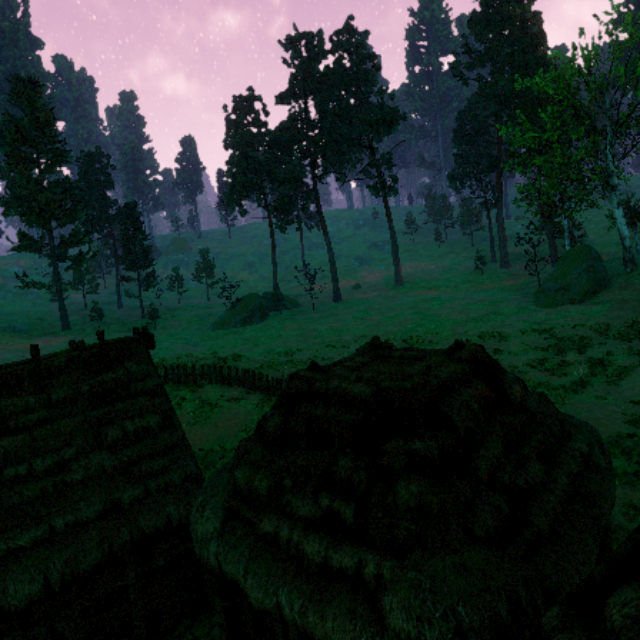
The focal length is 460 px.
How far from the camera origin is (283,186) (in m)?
60.8

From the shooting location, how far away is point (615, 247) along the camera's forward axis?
217ft

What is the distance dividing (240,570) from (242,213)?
199 feet

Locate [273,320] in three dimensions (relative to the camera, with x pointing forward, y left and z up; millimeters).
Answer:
(54571, 5475, 173)

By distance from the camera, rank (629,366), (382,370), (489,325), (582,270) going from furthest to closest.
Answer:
1. (582,270)
2. (489,325)
3. (629,366)
4. (382,370)

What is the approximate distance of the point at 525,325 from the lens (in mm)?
37463

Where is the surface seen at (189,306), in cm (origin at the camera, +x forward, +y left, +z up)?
(7025, 1993, 240)

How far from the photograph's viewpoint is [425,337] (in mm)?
37924

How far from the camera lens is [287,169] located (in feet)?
196

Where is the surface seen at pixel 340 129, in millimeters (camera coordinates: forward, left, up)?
(56016, -2666, 24546)

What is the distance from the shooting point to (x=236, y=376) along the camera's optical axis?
1168 inches

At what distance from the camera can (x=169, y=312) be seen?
67.7 metres

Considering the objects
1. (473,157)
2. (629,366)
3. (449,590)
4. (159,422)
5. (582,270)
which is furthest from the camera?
(473,157)

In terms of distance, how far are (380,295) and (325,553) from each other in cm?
5497

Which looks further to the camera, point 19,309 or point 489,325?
point 19,309

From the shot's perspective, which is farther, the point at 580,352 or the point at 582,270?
the point at 582,270

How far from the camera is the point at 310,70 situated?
2253 inches

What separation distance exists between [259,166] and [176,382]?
38.4 m

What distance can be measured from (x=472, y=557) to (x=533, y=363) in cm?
2357

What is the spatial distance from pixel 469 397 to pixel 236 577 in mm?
5350

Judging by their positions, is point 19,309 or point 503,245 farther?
point 19,309

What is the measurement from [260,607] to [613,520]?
10.6 m

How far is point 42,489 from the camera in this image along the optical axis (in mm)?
12559
